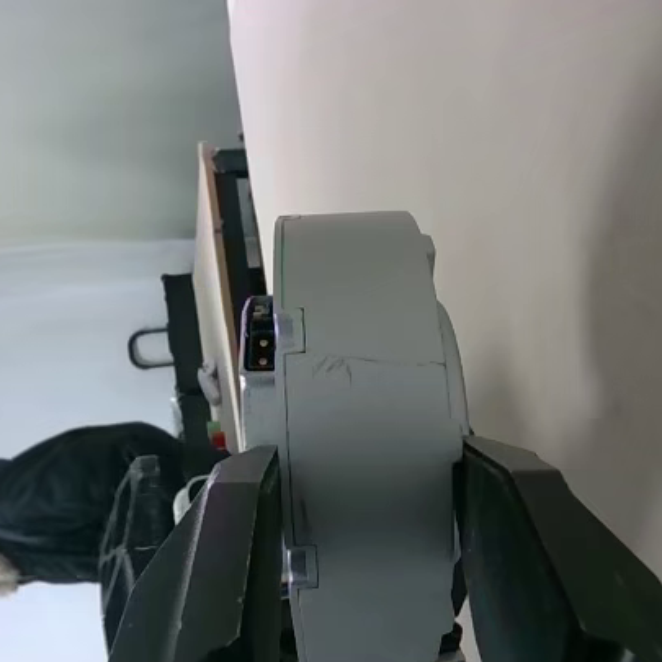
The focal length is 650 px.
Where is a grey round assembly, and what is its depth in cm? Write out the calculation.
Location: (362, 435)
Opposite edges: (242, 446), (465, 434)
Size in the image = √((465 − 242)² + (446 − 434)²) = 223 px
Actual size ≈ 3.3 cm
Distance from the camera = focal length × actual size ÷ size in the image = 650 × 3.3 ÷ 223 = 9.6 cm
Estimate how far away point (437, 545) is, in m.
0.10
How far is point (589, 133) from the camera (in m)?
0.15
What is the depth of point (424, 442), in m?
0.09
